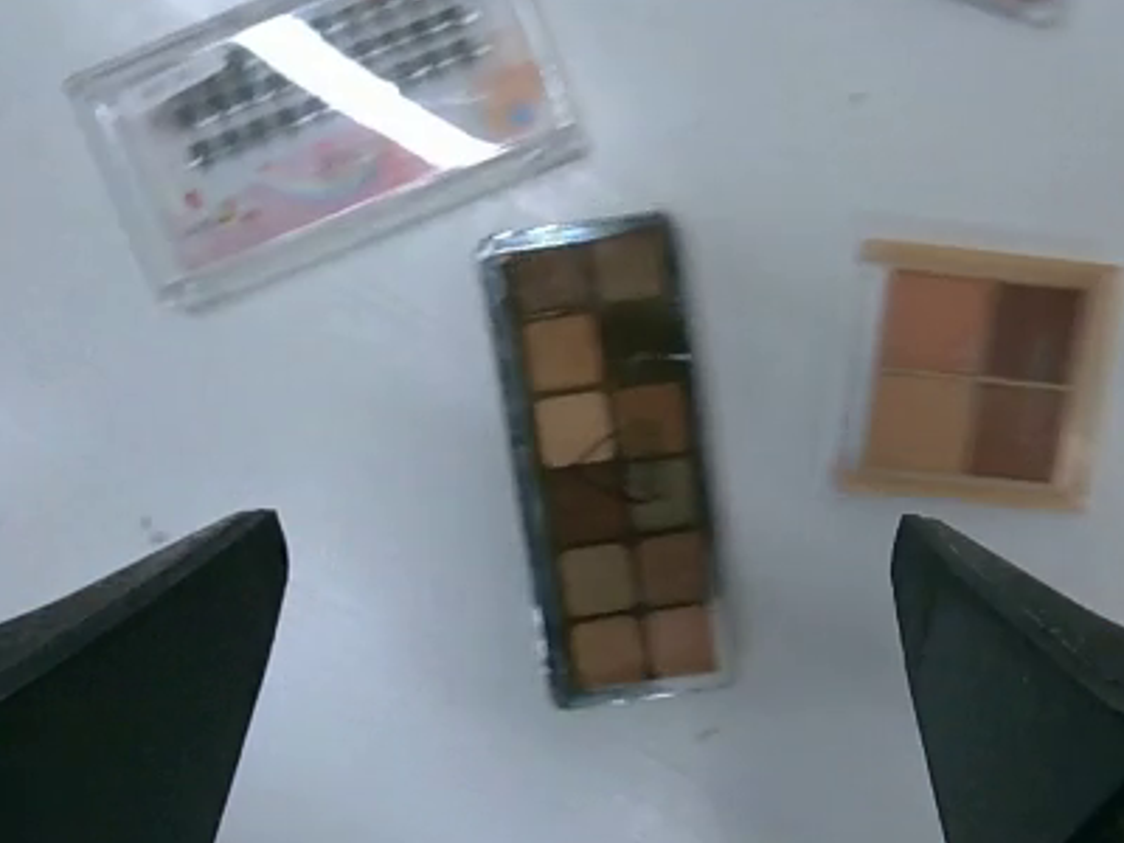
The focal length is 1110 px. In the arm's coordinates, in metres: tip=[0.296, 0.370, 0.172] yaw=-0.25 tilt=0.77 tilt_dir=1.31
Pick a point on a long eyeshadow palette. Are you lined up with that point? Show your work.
Long eyeshadow palette: at (585, 296)
Where the gripper would land, going straight down: (605, 415)
Offset right in the picture ≈ -0.005 m
Offset up in the picture ≈ 0.032 m
Picture right, in the arm's axes = (cos(yaw), sin(yaw)) = (cos(-0.25), sin(-0.25)) = (0.969, -0.247)
Picture up, in the arm's axes = (-sin(yaw), cos(yaw)) = (0.247, 0.969)
Move = offset right × picture right + offset up × picture up = -0.005 × (0.969, -0.247) + 0.032 × (0.247, 0.969) = (0.003, 0.032) m
Target = tip + move = (0.296, 0.370) + (0.003, 0.032) = (0.299, 0.402) m
Length of the move = √(0.003² + 0.032²) = 0.032 m
Lined up (within 0.02 m)? 0.032 ≥ 0.02, so no
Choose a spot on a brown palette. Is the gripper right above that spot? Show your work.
Brown palette: at (979, 400)
Where the gripper would land, going straight down: (605, 415)
Offset right in the picture ≈ 0.101 m
Offset up in the picture ≈ 0.003 m
Picture right, in the arm's axes = (cos(yaw), sin(yaw)) = (cos(-0.25), sin(-0.25)) = (0.969, -0.247)
Picture up, in the arm's axes = (-sin(yaw), cos(yaw)) = (0.247, 0.969)
Move = offset right × picture right + offset up × picture up = 0.101 × (0.969, -0.247) + 0.003 × (0.247, 0.969) = (0.099, -0.022) m
Target = tip + move = (0.296, 0.370) + (0.099, -0.022) = (0.395, 0.348) m
Length of the move = √(0.099² + (-0.022)²) = 0.101 m
Lined up (within 0.02 m)? 0.101 ≥ 0.02, so no
